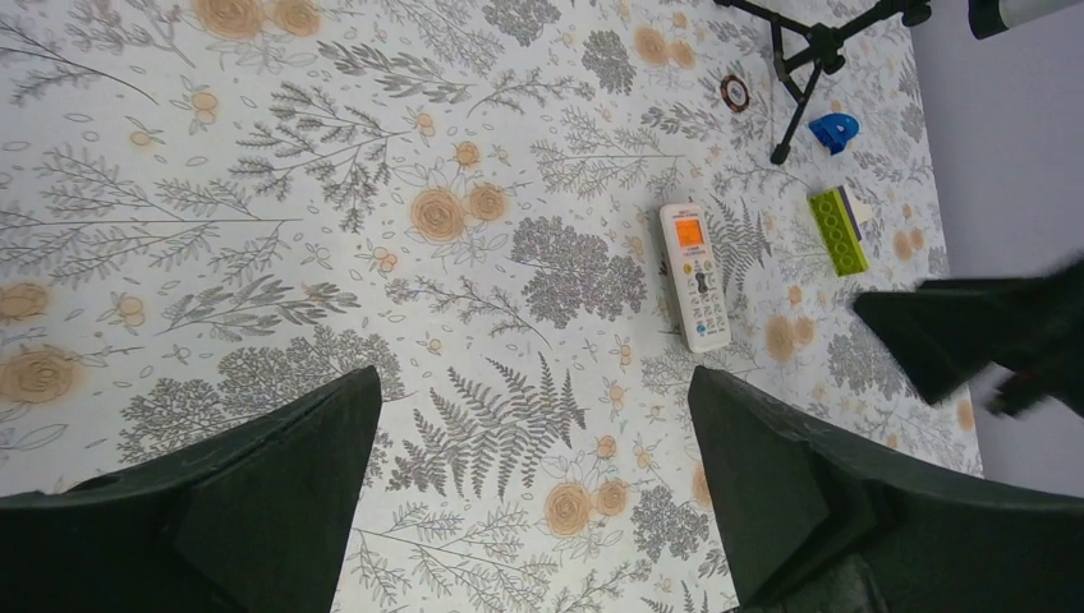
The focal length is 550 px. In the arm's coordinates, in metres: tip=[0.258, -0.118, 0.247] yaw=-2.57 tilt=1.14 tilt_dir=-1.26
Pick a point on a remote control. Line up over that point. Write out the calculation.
Remote control: pixel (706, 326)
Spot straight below the gripper: (361, 404)
Offset right in the picture: about 0.281 m
Offset up in the picture: about 0.073 m
Picture right, in the arm's axes = (cos(yaw), sin(yaw)) = (cos(-2.57), sin(-2.57)) = (-0.841, -0.541)
Picture up, in the arm's axes = (-sin(yaw), cos(yaw)) = (0.541, -0.841)
Move = offset right * picture right + offset up * picture up = 0.281 * (-0.841, -0.541) + 0.073 * (0.541, -0.841) = (-0.197, -0.213) m
Target = tip + move = (0.258, -0.118) + (-0.197, -0.213) = (0.061, -0.331) m
Length of the move = sqrt((-0.197)^2 + (-0.213)^2) = 0.290 m
Lined up already (within 0.02 m)? 0.290 >= 0.02, so no
